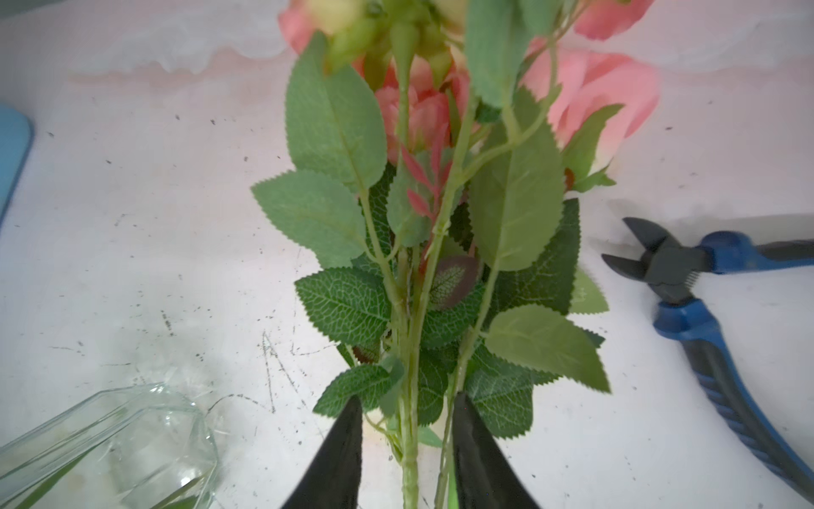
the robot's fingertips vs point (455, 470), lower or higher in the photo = higher
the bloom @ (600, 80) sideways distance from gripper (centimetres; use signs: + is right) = 8.3
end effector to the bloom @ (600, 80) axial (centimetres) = 7.6
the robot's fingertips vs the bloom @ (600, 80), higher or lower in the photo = lower
